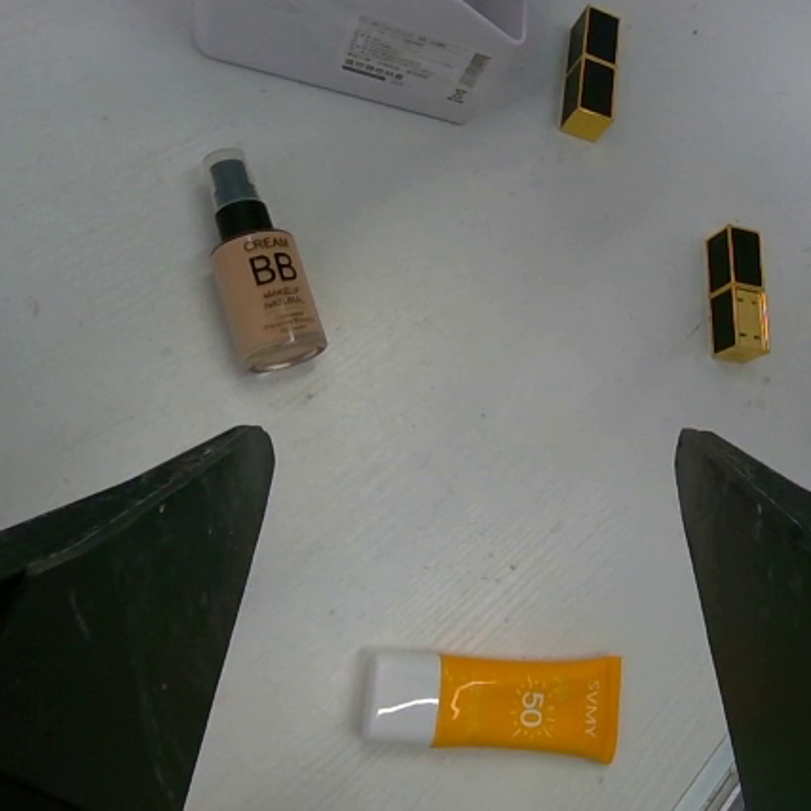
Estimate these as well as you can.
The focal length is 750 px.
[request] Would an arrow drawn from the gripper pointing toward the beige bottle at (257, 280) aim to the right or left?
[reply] left
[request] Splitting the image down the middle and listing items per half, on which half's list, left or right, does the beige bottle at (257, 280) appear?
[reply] left
